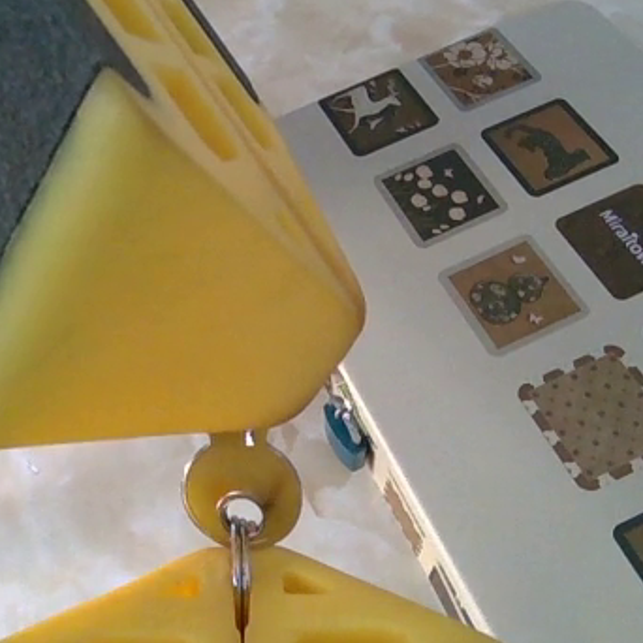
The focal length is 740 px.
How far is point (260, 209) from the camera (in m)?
0.063
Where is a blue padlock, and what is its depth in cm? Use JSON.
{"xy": [345, 429], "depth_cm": 29.9}
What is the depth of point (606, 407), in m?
0.237
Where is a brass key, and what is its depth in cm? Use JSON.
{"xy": [241, 499], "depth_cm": 9.1}
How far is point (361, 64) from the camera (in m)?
0.445
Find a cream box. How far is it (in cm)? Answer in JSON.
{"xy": [467, 452], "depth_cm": 23.8}
